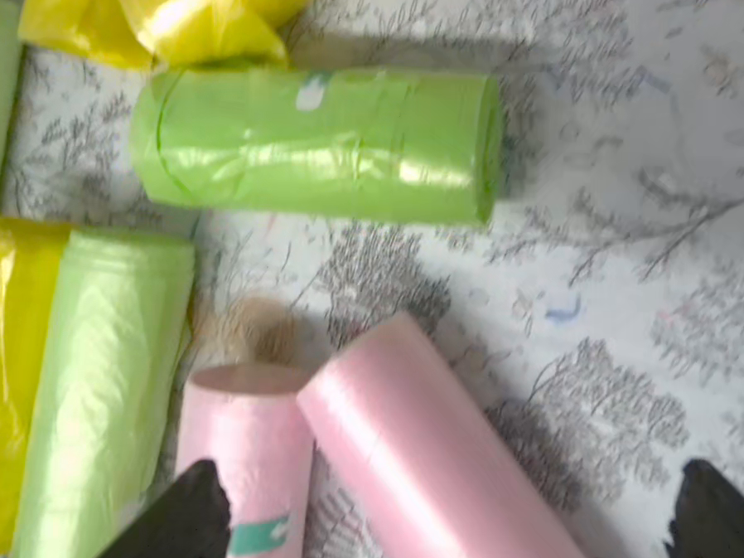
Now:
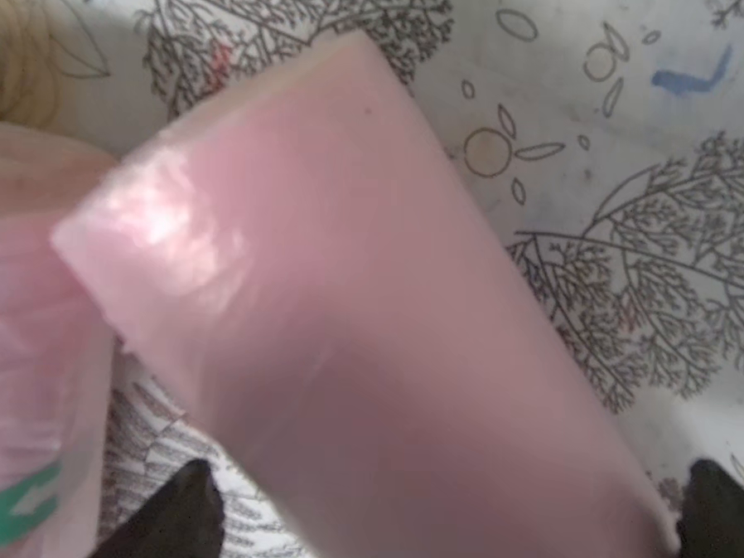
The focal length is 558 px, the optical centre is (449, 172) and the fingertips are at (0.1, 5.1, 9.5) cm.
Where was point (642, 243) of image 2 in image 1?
[561, 403]
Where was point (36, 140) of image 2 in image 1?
[284, 370]
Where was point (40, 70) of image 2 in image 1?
[287, 339]
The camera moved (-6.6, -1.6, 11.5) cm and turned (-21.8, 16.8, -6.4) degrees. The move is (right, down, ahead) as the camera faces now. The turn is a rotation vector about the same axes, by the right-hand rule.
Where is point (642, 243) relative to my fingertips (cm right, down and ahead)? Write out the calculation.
Same point in image 1: (561, 403)
Lens distortion: small
Without the rotation = (561, 403) rotated by (21.8, -16.8, 6.4) degrees = (379, 178)
Parallax in x = 379 - 642 = -263 px
Pixels from centre = 379 - 449 = -70 px
Depth = (focal length × move right - pixels from centre × move ahead) / parallax = (558 × (-6.6) - (-70) × 11.5) / (-263) = (-3682.8 - (-805)) / (-263) = -2877.8 / (-263) = 10.9 cm
Right of the camera = (x - centre x) × depth / focal length = (642 - 449) × 10.9 / 558 = 3.8 cm
Down from the camera = (y - centre y) × depth / focal length = (243 - 172) × 10.9 / 558 = 1.4 cm
From the fingertips = (right, down, depth) - fingertips = (3.8, 1.4, 10.9) - (0.1, 5.1, 9.5) = (3.7, -3.7, 1.4) cm
Is that point where the fingertips would close? no
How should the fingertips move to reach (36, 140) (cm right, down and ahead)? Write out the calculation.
Same point in image 1: (284, 370)
Lens distortion: small
Without the rotation = (284, 370) rotated by (21.8, -16.8, 6.4) degrees = (86, 130)
Parallax in x = 86 - 36 = 50 px
Pixels from centre = 86 - 449 = -363 px
Depth = (focal length × move right - pixels from centre × move ahead) / parallax = (558 × (-6.6) - (-363) × 11.5) / 50 = (-3682.8 - (-4174.5)) / 50 = 491.7 / 50 = 9.8 cm
Right of the camera = (x - centre x) × depth / focal length = (36 - 449) × 9.8 / 558 = -7.3 cm
Down from the camera = (y - centre y) × depth / focal length = (140 - 172) × 9.8 / 558 = -0.6 cm
From the fingertips = (right, down, depth) - fingertips = (-7.3, -0.6, 9.8) - (0.1, 5.1, 9.5) = (-7.4, -5.7, 0.3) cm
Is that point where the fingertips would close? no
